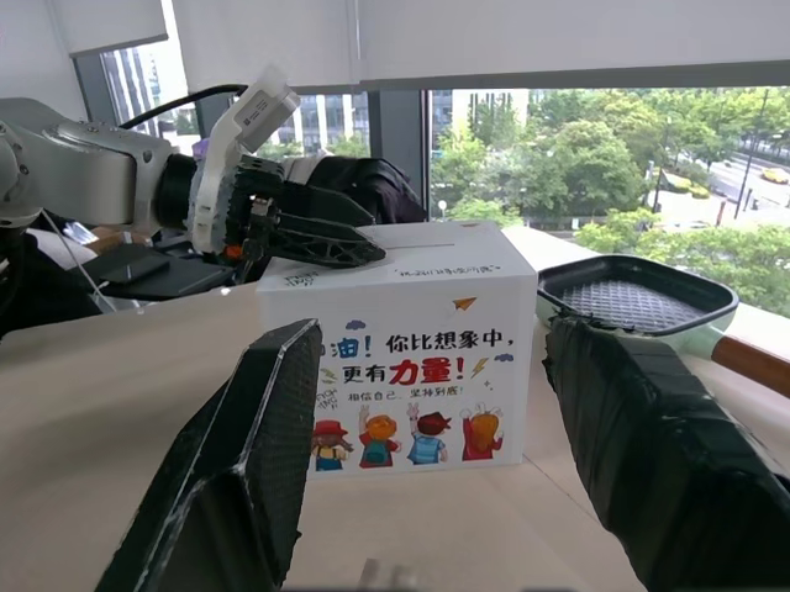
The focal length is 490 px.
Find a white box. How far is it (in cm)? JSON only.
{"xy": [426, 326], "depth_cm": 27.3}
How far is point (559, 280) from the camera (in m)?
0.523
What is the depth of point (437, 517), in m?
0.291
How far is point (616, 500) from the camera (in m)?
0.073
